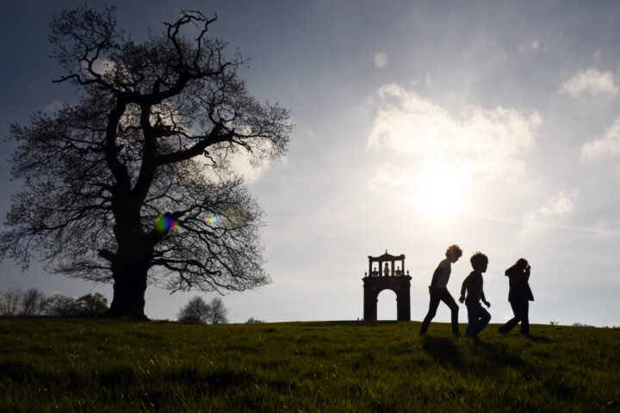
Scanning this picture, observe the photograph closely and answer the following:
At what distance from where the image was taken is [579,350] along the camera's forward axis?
7.11 m

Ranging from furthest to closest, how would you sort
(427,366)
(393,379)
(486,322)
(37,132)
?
(37,132), (486,322), (427,366), (393,379)

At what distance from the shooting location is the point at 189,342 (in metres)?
8.01

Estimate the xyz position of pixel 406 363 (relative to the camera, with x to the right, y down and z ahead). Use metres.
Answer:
(1.45, 2.38, 5.35)

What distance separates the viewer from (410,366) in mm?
5152

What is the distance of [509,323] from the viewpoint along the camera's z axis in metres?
11.1

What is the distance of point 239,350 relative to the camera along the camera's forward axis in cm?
687

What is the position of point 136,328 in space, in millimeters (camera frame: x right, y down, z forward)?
(-5617, 3945, 11438)

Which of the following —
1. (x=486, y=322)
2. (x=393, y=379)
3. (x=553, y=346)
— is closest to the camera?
(x=393, y=379)

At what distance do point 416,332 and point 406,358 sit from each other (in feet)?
23.8

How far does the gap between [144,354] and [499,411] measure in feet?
16.4

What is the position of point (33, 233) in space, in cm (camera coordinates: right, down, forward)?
(-1552, 152, 1981)

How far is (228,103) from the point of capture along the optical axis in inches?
928

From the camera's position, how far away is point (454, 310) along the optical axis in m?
9.75

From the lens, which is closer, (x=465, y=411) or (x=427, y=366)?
(x=465, y=411)

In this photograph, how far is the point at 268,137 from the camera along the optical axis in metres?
24.1

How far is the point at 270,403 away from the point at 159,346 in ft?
16.7

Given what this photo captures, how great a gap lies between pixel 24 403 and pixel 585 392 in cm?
536

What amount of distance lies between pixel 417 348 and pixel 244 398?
4.77m

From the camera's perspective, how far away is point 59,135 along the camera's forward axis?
19.4 meters

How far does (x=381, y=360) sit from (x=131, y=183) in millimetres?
21183

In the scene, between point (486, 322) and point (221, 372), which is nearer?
point (221, 372)

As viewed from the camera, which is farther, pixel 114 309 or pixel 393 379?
pixel 114 309
